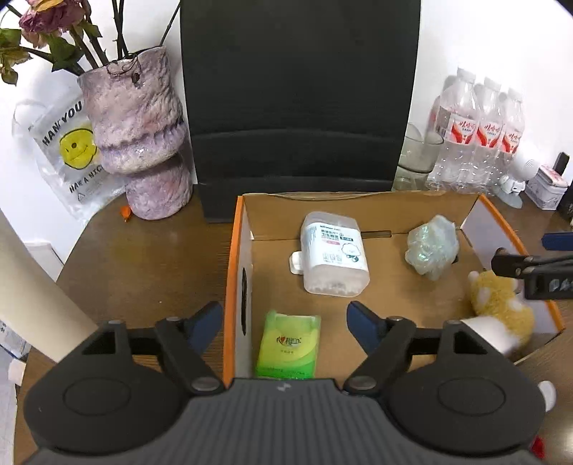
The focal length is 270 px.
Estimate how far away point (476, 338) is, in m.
0.072
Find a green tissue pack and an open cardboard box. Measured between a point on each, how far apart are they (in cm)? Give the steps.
Green tissue pack: pixel (288, 345), depth ≈ 21.7 cm
Open cardboard box: pixel (358, 210), depth ≈ 31.0 cm
Gap in the image plane ≈ 15.1 cm
Depth gap = 31.0 - 21.7 = 9.3 cm
Total distance = sqrt(gap in the image plane^2 + depth gap^2) = sqrt(15.1^2 + 9.3^2) = 17.7 cm
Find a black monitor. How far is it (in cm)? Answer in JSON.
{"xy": [297, 96], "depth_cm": 25.6}
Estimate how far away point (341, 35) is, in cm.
20.7
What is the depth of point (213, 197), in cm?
33.5
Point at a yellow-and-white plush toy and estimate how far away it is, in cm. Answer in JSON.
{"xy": [501, 308], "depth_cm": 19.7}
